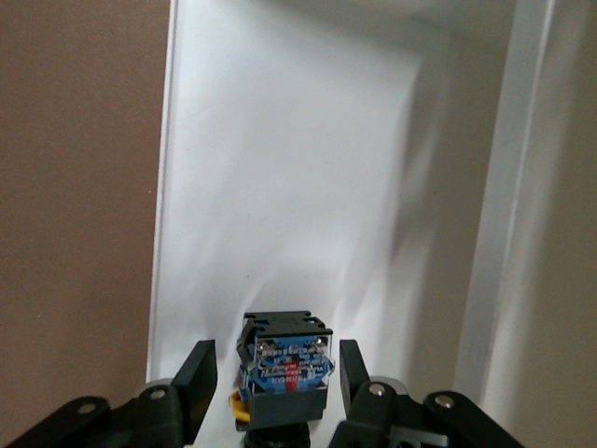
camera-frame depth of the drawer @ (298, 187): 16.5 centimetres
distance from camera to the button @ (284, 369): 14.6 centimetres
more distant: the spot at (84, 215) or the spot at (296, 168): The spot at (84, 215)
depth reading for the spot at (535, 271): 15.2 centimetres
